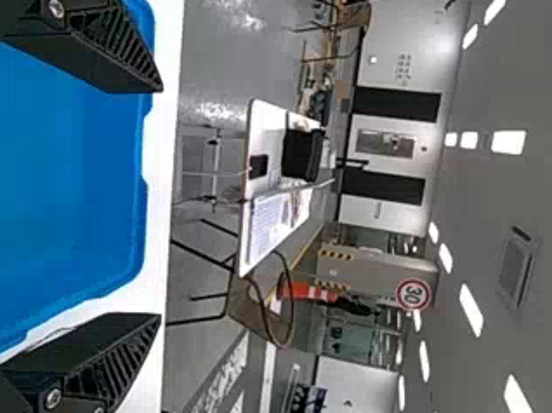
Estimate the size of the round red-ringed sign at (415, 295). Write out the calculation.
Physical size: about 44.2 cm
Edge pixels: (396, 295), (431, 295)
Apparent size = 431 - 396 = 35 px
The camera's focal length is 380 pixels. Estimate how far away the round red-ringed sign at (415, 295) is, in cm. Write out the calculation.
Distance = focal length * physical size / apparent size = 380 * 44.2 / 35 = 479.9 cm
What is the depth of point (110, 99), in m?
0.43
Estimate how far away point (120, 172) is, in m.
0.44
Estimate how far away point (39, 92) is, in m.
0.38
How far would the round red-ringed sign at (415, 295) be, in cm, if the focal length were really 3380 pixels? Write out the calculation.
Distance = focal length * physical size / apparent size = 3380 * 44.2 / 35 = 4268.5 cm
